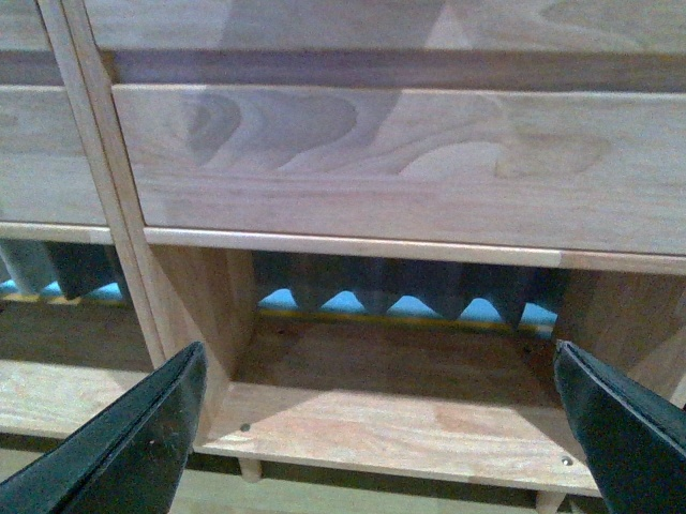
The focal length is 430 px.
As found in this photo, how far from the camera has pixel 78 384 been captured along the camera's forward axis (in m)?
0.679

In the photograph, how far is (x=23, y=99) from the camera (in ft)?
1.222

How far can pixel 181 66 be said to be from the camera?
342 millimetres

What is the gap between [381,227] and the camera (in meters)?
0.388

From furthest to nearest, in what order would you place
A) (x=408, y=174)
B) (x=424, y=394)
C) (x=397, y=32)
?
1. (x=424, y=394)
2. (x=408, y=174)
3. (x=397, y=32)

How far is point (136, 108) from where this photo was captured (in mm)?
363

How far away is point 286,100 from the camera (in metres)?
0.337

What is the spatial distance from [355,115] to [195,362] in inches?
11.20

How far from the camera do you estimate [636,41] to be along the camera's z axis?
286 mm

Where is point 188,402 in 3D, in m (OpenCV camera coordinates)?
(-0.033, 0.030, 0.090)

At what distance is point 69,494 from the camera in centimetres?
5.9

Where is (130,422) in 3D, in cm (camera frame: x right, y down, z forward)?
(-3.6, 2.7, 7.2)

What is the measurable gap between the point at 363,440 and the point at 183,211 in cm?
41.0

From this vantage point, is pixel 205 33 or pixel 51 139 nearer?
pixel 205 33

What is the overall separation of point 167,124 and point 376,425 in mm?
492

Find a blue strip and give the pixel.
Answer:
(343, 303)

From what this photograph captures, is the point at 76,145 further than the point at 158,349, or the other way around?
the point at 158,349

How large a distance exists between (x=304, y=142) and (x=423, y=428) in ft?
1.523
